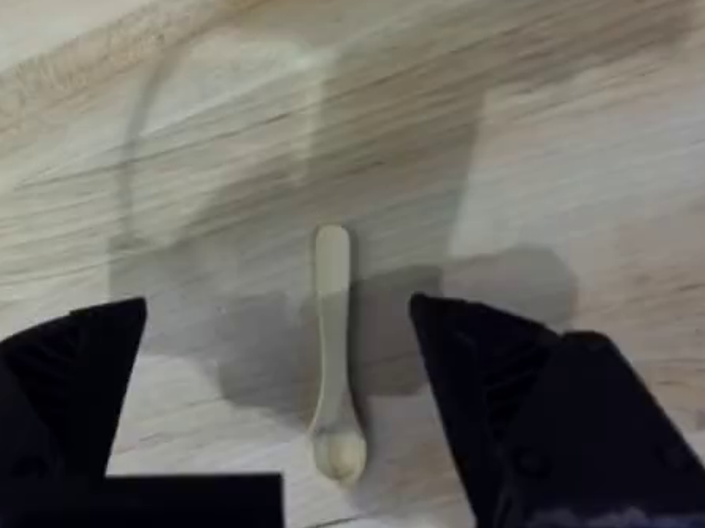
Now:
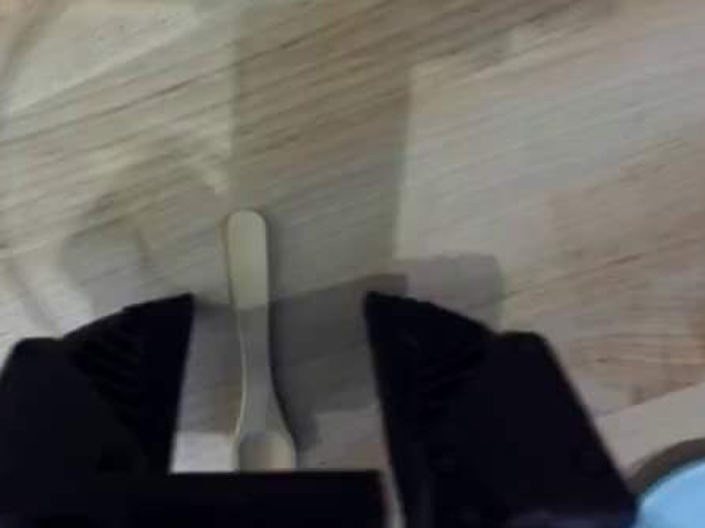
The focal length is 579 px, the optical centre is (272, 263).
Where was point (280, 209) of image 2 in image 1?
[365, 224]
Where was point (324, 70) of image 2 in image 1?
[408, 105]
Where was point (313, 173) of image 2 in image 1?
[394, 194]
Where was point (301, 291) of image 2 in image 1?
[379, 298]
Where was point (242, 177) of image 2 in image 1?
[331, 196]
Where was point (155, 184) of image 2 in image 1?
[256, 199]
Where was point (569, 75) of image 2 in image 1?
[635, 113]
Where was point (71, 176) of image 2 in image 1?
[187, 189]
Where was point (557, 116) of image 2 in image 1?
[623, 150]
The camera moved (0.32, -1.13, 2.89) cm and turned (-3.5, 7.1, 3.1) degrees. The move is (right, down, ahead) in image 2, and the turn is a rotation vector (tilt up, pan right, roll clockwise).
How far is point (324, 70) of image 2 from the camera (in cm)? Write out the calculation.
In image 1: (408, 105)
Lens distortion: small
Corrected for the turn = (408, 105) rotated by (3.5, -7.1, -3.1) degrees = (326, 65)
Parallax in y = 65 - 70 = -5 px, too small to triangulate
Depth by eye ~ 18.8 cm
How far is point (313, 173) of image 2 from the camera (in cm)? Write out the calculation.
In image 1: (394, 194)
Lens distortion: small
Corrected for the turn = (394, 194) rotated by (3.5, -7.1, -3.1) degrees = (317, 155)
Parallax in y = 155 - 173 = -18 px
Pixels from centre = 155 - 263 = -108 px
Depth = (focal length * move down - pixels from centre * move ahead) / parallax = (579 * (-1.13) - (-108) * 2.89) / (-18) = (-654.27 - (-312.12)) / (-18) = -342.15 / (-18) = 19.0 cm
